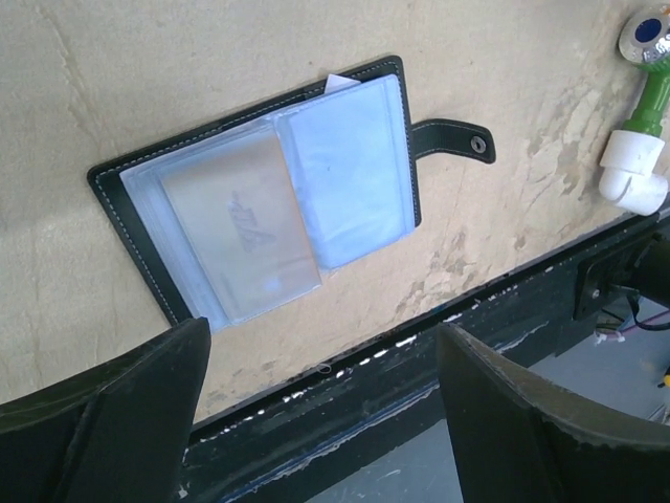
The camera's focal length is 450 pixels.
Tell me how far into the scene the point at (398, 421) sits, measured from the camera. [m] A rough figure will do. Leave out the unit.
0.36
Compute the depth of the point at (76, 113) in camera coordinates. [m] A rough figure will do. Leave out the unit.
0.17
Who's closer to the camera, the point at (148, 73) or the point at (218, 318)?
point at (148, 73)
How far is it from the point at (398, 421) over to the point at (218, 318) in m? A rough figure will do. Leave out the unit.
0.20
